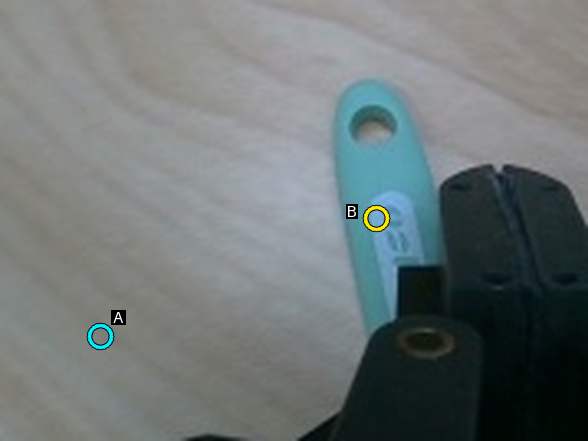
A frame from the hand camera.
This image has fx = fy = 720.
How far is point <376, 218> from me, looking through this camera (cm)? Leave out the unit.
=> 11.0
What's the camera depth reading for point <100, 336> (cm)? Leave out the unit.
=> 12.1
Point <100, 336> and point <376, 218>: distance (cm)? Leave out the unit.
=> 4.8
